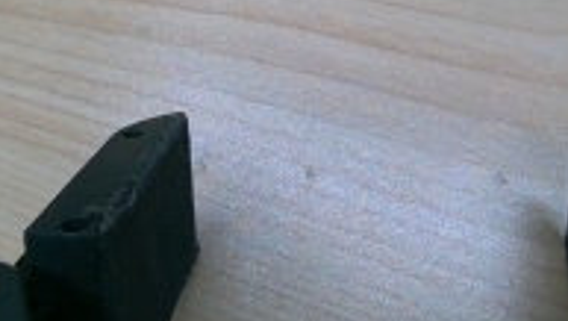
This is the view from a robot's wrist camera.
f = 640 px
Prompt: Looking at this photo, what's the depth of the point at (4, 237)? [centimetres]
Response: The point at (4, 237) sits 11.1 centimetres from the camera.

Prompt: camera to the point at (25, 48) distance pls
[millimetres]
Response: The camera is separated from the point at (25, 48) by 129 millimetres.

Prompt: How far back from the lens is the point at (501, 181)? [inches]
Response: In camera coordinates, the point at (501, 181) has a depth of 4.3 inches.

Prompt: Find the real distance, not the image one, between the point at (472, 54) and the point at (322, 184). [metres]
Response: The actual distance between the point at (472, 54) and the point at (322, 184) is close to 0.041 metres.

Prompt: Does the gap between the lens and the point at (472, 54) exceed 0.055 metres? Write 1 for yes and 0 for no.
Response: 1

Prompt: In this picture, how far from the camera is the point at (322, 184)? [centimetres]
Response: From the viewpoint of this photo, the point at (322, 184) is 11.2 centimetres away.

